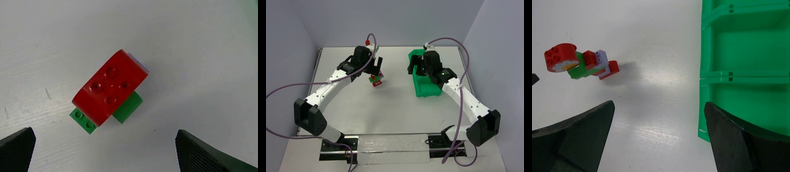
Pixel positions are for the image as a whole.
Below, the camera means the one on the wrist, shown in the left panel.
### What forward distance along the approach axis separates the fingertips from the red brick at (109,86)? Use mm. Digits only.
57

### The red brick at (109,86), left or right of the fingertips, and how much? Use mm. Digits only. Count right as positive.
2

